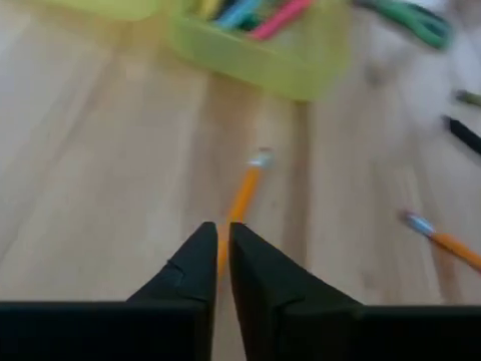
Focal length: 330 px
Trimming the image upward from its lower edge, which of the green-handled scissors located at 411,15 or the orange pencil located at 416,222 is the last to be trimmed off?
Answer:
the green-handled scissors
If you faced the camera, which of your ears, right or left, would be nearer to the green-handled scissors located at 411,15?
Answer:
left
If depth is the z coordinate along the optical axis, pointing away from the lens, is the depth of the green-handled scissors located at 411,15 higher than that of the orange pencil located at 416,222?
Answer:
yes
